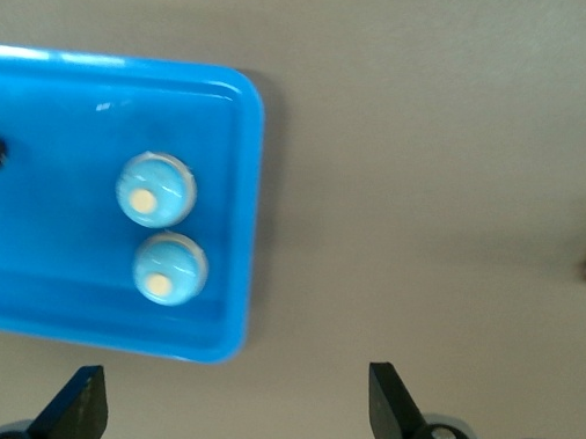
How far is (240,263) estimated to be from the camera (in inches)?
14.91

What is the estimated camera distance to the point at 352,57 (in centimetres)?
35.2

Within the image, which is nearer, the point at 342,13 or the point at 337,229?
the point at 342,13

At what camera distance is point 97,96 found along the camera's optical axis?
1.222 ft

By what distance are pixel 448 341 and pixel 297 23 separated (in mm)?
309

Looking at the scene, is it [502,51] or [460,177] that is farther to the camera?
[460,177]

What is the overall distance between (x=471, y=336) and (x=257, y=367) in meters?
0.204

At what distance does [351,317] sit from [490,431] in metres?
0.182

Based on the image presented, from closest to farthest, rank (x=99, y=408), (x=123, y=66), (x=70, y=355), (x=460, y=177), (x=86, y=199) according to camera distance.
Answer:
(x=99, y=408) < (x=123, y=66) < (x=460, y=177) < (x=86, y=199) < (x=70, y=355)

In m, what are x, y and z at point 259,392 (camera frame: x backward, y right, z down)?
(-0.456, -0.034, 0.175)

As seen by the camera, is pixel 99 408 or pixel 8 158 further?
pixel 8 158

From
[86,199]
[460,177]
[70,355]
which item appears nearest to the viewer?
[460,177]

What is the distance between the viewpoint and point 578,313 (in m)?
0.406

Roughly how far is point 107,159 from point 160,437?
307 mm

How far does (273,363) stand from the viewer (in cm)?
44.4

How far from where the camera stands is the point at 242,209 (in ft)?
1.193

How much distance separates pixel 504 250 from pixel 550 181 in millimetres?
67

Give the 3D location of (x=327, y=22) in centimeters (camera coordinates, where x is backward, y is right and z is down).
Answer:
(-34.6, 2.6, -15.3)

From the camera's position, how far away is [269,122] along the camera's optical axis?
372mm

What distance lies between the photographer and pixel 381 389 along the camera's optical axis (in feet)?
0.438

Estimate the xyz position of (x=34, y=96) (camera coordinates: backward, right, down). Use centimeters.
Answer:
(-37.6, -22.7, -10.8)

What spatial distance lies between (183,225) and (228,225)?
4.2 centimetres

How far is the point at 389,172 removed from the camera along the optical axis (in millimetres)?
379
